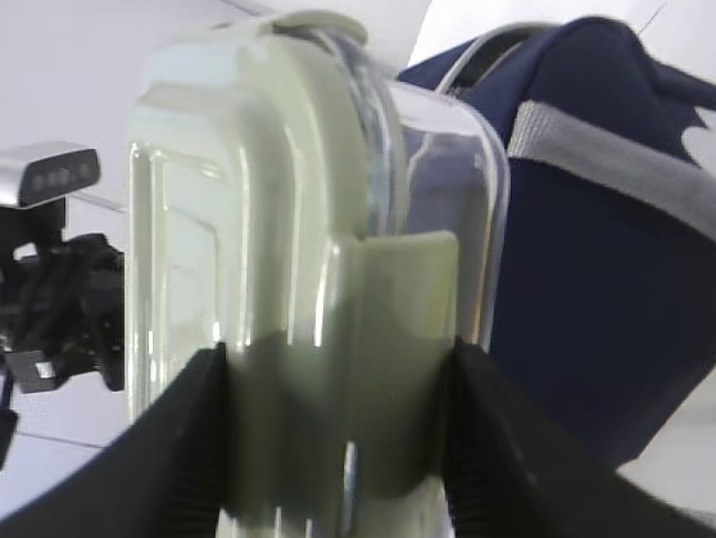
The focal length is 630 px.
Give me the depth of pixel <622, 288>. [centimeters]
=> 21.6
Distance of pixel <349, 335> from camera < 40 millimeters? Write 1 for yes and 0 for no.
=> 0
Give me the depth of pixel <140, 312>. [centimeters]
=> 15.3
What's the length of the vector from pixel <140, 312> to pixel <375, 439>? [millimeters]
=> 81
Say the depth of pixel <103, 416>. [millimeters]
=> 1081
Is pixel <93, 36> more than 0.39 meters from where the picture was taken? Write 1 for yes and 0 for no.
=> 1
